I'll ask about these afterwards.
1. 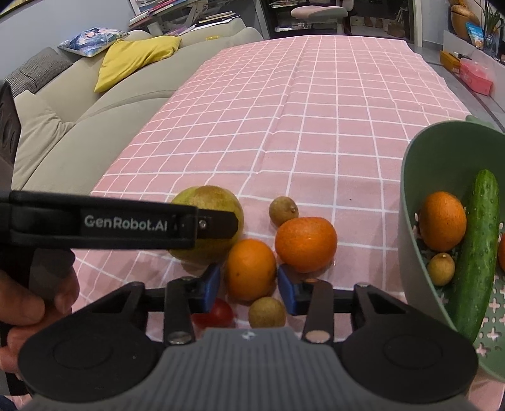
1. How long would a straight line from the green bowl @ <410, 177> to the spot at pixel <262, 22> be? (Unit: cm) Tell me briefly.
Straight line: 265.4 centimetres.
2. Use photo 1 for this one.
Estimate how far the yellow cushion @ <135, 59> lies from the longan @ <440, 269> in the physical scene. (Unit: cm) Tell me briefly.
About 128.0 centimetres.
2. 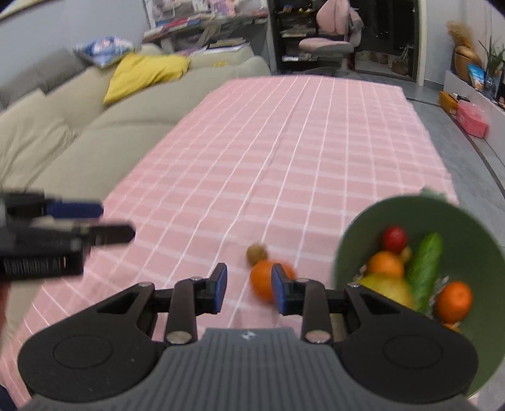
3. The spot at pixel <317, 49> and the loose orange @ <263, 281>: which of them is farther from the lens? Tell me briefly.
The spot at pixel <317, 49> is the farther one.
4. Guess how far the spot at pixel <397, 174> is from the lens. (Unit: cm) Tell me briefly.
Maybe 33.6 centimetres.
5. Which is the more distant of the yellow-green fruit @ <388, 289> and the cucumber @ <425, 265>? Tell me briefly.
The cucumber, I'd say.
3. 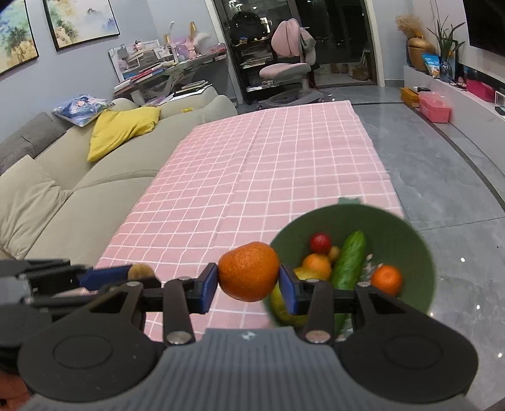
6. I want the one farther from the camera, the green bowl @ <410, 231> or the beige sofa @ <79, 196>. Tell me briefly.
Farther: the beige sofa
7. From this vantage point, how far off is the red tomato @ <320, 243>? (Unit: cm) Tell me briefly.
29.3 centimetres.
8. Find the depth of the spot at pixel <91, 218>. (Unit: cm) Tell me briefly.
Somewhere near 64.0 centimetres.
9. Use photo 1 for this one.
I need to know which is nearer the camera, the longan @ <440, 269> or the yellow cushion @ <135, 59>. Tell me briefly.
The longan is nearer the lens.
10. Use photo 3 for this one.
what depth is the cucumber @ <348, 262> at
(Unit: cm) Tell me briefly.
I'd estimate 26.5 centimetres.
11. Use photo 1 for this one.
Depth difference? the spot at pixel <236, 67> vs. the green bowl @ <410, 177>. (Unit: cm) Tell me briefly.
It's 40.5 centimetres deeper.
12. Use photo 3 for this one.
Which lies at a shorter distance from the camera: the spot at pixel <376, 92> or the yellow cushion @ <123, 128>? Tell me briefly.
The yellow cushion @ <123, 128>, I think.
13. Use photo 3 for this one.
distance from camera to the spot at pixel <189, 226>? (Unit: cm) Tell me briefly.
Somewhere near 47.3 centimetres.
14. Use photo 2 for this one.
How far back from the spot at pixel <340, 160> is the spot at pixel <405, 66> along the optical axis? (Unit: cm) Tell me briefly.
174.8 centimetres behind.
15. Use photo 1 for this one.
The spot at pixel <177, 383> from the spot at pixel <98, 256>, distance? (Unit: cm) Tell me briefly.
Approximately 26.8 centimetres.
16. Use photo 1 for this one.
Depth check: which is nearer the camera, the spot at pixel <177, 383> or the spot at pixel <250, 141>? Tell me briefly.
The spot at pixel <177, 383> sits closer.
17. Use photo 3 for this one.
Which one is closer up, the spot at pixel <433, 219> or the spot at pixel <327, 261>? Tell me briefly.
The spot at pixel <327, 261> is closest.
